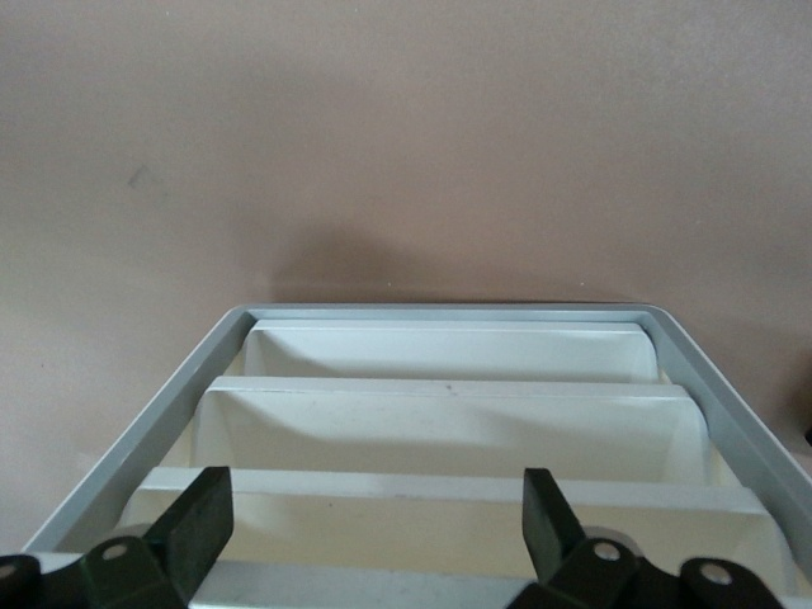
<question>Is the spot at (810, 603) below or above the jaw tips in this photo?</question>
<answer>below</answer>
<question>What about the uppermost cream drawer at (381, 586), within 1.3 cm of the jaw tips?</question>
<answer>no</answer>
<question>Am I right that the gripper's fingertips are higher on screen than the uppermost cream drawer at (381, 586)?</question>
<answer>yes</answer>
